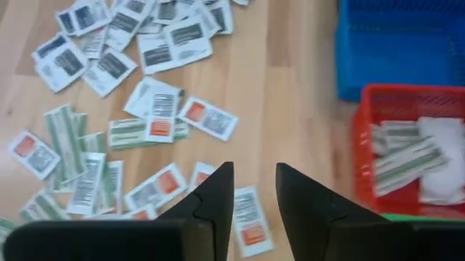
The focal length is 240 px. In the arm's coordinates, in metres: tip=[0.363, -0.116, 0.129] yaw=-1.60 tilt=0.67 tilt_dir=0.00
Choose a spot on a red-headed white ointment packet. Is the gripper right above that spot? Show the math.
Red-headed white ointment packet: at (249, 220)
Where the gripper would land: (245, 190)
Error right in the image ≈ 0.004 m
Error up in the image ≈ -0.029 m
Image right, in the arm's axes = (cos(yaw), sin(yaw)) = (cos(-1.60), sin(-1.60)) = (-0.029, -1.000)
Image up, in the arm's axes = (-sin(yaw), cos(yaw)) = (1.000, -0.029)
Move = error right · image right + error up · image up = 0.004 · (-0.029, -1.000) + (-0.029) · (1.000, -0.029) = (-0.029, -0.003) m
Goal = tip + move = (0.363, -0.116) + (-0.029, -0.003) = (0.334, -0.119) m
Distance to move = √((-0.029)² + (-0.003)²) = 0.029 m
Lined up (within 0.02 m)? 0.029 ≥ 0.02, so no
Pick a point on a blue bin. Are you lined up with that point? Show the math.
Blue bin: at (401, 35)
Where the gripper would land: (245, 190)
Error right in the image ≈ 0.189 m
Error up in the image ≈ 0.181 m
Image right, in the arm's axes = (cos(yaw), sin(yaw)) = (cos(-1.60), sin(-1.60)) = (-0.029, -1.000)
Image up, in the arm's axes = (-sin(yaw), cos(yaw)) = (1.000, -0.029)
Move = error right · image right + error up · image up = 0.189 · (-0.029, -1.000) + 0.181 · (1.000, -0.029) = (0.176, -0.194) m
Goal = tip + move = (0.363, -0.116) + (0.176, -0.194) = (0.539, -0.310) m
Distance to move = √(0.176² + (-0.194)²) = 0.262 m
Lined up (within 0.02 m)? 0.262 ≥ 0.02, so no
